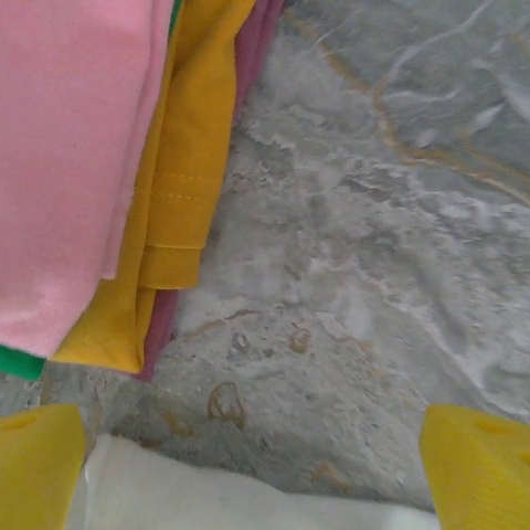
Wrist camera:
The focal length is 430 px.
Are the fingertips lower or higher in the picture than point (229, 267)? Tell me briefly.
The fingertips are lower in the picture.
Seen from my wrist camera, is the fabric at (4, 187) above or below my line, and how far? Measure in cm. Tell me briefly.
Offset is 4.7 cm up.
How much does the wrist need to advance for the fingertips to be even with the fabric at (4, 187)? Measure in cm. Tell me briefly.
I'd say 2.3 cm.
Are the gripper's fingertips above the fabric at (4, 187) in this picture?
No.
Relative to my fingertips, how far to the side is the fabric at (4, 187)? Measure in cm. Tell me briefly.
Roughly 5.4 cm to the left for the fabric at (4, 187).
